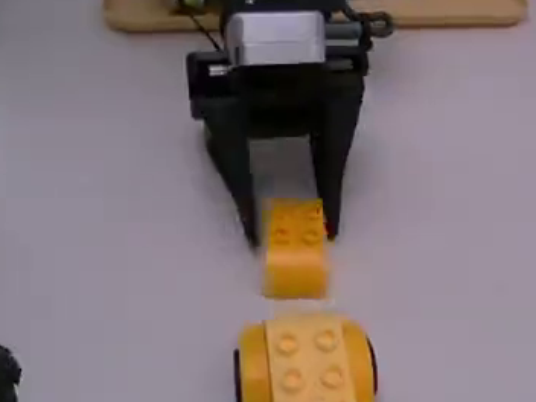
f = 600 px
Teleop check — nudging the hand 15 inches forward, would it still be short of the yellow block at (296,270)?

no

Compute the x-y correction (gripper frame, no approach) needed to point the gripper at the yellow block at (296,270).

0.1 inches to the left / 4.3 inches down

